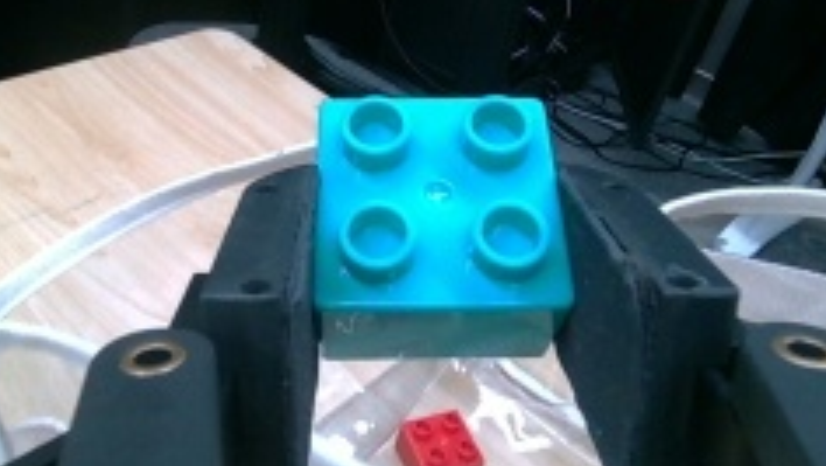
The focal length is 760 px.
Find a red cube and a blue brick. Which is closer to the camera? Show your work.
Red cube: at (439, 450), depth ≈ 35.8 cm
Blue brick: at (439, 243), depth ≈ 9.7 cm
Depths: 9.7 < 35.8
Answer: blue brick
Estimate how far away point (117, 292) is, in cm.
42.8
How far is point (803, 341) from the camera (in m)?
0.069
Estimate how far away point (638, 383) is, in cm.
7.5
